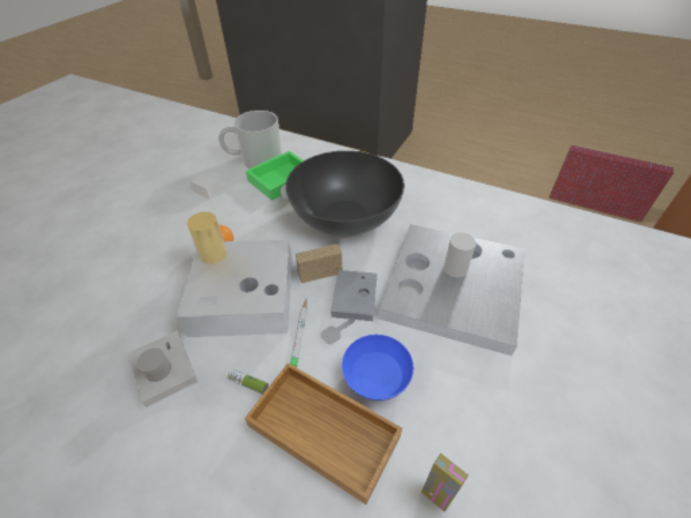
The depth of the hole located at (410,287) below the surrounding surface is 0.6 cm.
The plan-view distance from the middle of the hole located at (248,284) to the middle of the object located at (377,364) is 20.3 cm.
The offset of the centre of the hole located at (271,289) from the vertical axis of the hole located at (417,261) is 21.9 cm.
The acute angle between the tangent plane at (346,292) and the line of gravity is 90 degrees.
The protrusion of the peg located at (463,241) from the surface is 5.6 cm.
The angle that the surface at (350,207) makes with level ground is 1 degree.
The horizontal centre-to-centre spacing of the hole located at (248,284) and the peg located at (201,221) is 8.4 cm.
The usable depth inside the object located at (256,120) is 8.4 cm.
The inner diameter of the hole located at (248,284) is 2.7 cm.
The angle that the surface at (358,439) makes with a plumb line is 90 degrees.
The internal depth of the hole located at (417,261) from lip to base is 1.1 cm.
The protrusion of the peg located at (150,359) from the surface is 2.6 cm.
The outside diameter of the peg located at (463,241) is 3.5 cm.
